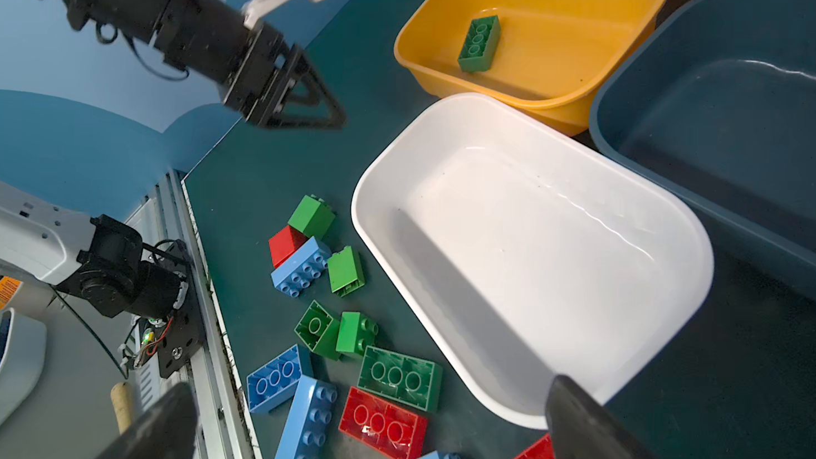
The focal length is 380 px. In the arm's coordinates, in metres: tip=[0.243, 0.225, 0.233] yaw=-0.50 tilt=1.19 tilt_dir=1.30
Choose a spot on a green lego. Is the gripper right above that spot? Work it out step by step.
Green lego: at (484, 29)
Going straight down, the gripper lands at: (517, 456)
Gap right in the picture: about 0.062 m (measured in the arm's xy plane; from this camera angle, the point appears left of the landing spot)
Gap up in the picture: about 0.387 m
Picture right, in the arm's axes = (cos(yaw), sin(yaw)) = (cos(-0.50), sin(-0.50)) = (0.878, -0.479)
Picture up, in the arm's axes = (-sin(yaw), cos(yaw)) = (0.479, 0.878)
Move = gap right * picture right + gap up * picture up = 0.062 * (0.878, -0.479) + 0.387 * (0.479, 0.878) = (0.240, 0.310) m
Goal = tip + move = (0.243, 0.225) + (0.240, 0.310) = (0.483, 0.535) m
Length of the move = sqrt(0.240^2 + 0.310^2) = 0.392 m
Lined up (within 0.02 m)? 0.392 >= 0.02, so no
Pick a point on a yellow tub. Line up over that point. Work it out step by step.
Yellow tub: at (577, 9)
Going straight down, the gripper lands at: (517, 456)
Gap right in the picture: about 0.153 m
Gap up in the picture: about 0.358 m
Picture right, in the arm's axes = (cos(yaw), sin(yaw)) = (cos(-0.50), sin(-0.50)) = (0.878, -0.479)
Picture up, in the arm's axes = (-sin(yaw), cos(yaw)) = (0.479, 0.878)
Move = gap right * picture right + gap up * picture up = 0.153 * (0.878, -0.479) + 0.358 * (0.479, 0.878) = (0.306, 0.241) m
Goal = tip + move = (0.243, 0.225) + (0.306, 0.241) = (0.549, 0.466) m
Length of the move = sqrt(0.306^2 + 0.241^2) = 0.390 m
Lined up before moving (within 0.02 m)? 0.390 >= 0.02, so no
